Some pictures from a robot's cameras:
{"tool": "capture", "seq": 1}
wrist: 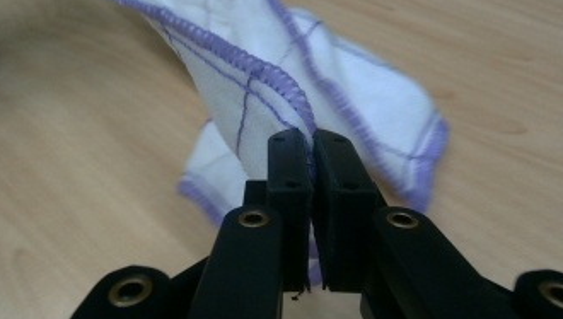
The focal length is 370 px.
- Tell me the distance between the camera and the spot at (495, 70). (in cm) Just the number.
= 23.9
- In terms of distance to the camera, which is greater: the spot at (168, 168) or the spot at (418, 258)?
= spot at (168, 168)
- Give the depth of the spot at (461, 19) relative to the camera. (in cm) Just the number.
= 27.1
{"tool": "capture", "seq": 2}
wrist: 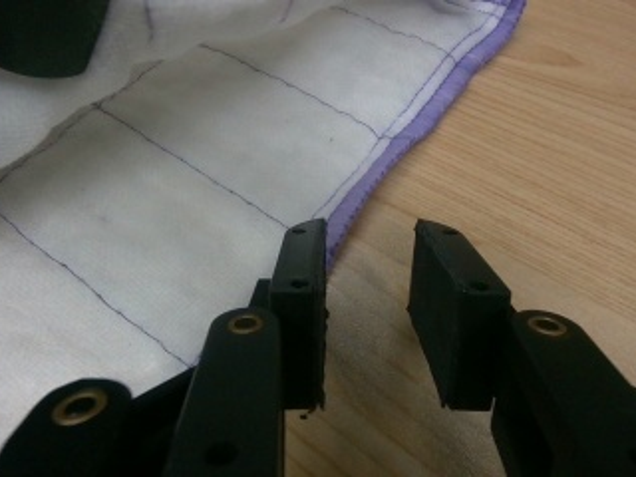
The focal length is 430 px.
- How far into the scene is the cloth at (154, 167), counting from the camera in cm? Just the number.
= 13.5
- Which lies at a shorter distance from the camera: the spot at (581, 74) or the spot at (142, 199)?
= spot at (142, 199)
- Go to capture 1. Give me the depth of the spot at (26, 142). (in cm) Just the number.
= 21.6
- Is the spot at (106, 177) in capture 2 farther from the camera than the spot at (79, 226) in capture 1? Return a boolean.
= false
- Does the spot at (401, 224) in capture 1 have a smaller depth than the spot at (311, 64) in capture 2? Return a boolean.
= true
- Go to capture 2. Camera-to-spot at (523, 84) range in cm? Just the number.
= 15.5
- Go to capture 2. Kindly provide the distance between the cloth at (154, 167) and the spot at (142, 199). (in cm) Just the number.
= 1.2
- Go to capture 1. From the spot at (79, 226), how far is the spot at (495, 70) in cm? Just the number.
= 26.1
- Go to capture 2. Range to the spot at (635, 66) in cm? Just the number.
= 15.9
